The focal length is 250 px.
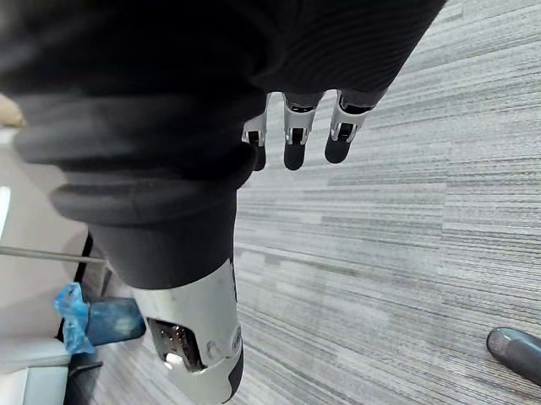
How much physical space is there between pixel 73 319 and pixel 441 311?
117.9 cm

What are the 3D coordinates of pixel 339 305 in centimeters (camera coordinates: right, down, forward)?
(19.2, 23.9, 65.0)

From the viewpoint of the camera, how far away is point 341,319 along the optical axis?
63.6 centimetres

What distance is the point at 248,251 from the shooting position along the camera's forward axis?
87.9cm

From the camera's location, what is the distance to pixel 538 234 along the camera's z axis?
0.467 m

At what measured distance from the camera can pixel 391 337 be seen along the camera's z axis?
56.3 cm

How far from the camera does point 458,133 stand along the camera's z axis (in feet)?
1.916

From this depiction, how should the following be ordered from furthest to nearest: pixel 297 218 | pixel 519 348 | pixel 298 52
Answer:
pixel 297 218 > pixel 519 348 > pixel 298 52

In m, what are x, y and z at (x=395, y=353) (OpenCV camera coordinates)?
(0.284, 0.305, 0.550)

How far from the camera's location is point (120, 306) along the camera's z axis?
1.098 m

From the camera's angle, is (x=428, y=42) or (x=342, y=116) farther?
(x=428, y=42)

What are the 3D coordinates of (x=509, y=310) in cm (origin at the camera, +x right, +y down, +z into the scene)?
(45.2, 18.2, 46.2)

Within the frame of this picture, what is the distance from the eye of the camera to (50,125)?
0.049 metres

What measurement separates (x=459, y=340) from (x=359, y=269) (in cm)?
23.1

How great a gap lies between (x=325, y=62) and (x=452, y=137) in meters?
0.681

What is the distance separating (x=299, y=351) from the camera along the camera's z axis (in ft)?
2.221

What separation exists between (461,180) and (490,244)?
5.73 inches

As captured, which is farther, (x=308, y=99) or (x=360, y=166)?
(x=360, y=166)

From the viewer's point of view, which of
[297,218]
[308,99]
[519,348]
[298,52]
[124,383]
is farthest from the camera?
[124,383]

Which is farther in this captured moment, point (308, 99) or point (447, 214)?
point (447, 214)

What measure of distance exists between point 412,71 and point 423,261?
50.2cm

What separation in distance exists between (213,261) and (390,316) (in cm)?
62.9
